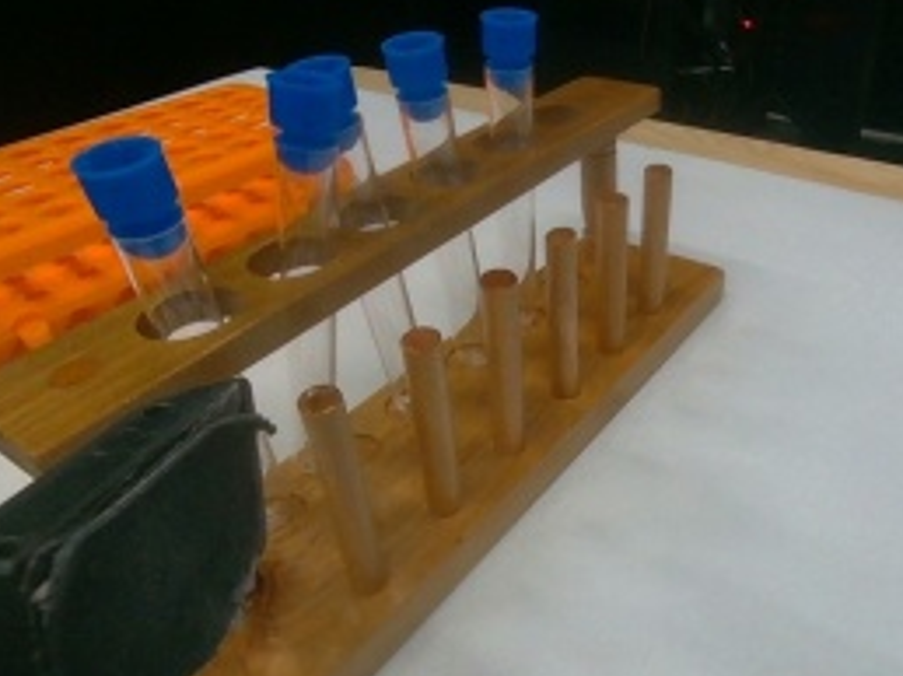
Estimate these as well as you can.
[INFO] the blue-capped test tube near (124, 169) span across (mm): 13
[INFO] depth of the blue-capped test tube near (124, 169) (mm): 139
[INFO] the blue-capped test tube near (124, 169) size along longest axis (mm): 43
